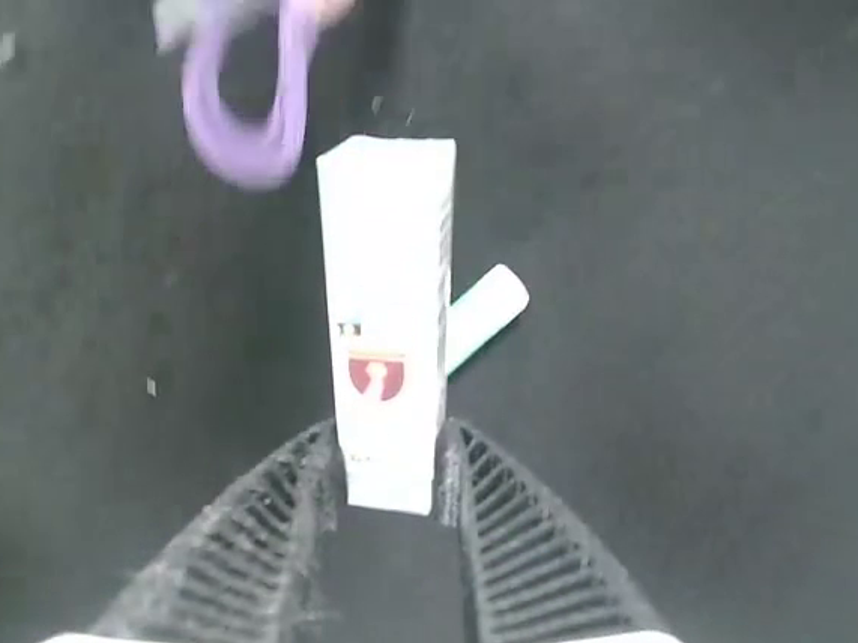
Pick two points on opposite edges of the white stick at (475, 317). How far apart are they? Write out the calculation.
Physical size: about 2.2 cm
Opposite edges: (458, 298), (494, 337)
Size in pixels = sqrt((494 - 458)^2 + (337 - 298)^2) = 53 px
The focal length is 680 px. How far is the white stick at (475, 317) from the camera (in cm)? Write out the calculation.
Distance = focal length * physical size / size in pixels = 680 * 2.2 / 53 = 28.2 cm
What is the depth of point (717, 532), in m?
0.301
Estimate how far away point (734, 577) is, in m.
0.302
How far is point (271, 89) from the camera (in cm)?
28.0
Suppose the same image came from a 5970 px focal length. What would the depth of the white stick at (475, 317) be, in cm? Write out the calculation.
Distance = focal length * physical size / size in pixels = 5970 * 2.2 / 53 = 247.8 cm
